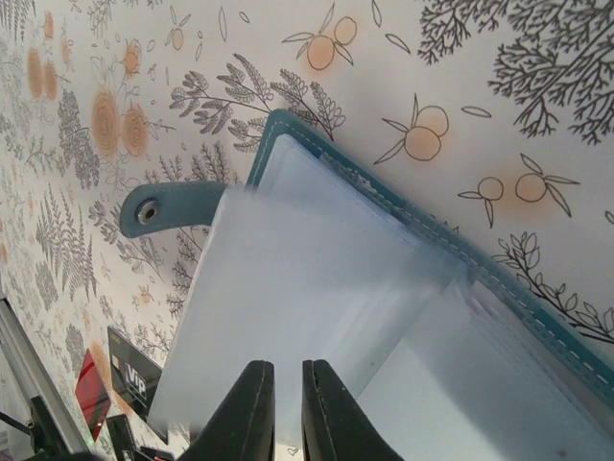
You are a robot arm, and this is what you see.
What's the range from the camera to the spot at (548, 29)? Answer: ~9.3 cm
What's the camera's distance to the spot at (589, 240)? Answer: ~9.3 cm
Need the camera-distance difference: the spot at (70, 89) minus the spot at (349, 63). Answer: ~15.8 cm
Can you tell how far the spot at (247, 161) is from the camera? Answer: ~16.7 cm
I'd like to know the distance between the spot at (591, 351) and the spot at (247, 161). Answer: ~12.7 cm
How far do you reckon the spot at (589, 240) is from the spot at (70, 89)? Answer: ~31.9 cm
